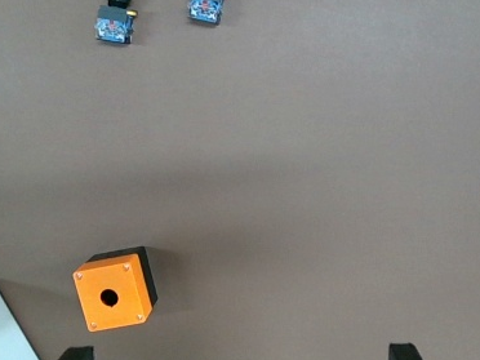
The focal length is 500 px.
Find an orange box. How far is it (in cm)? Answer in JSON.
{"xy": [115, 285], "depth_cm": 59.1}
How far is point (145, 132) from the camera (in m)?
0.623
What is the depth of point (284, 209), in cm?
63.7
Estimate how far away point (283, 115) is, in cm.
61.7
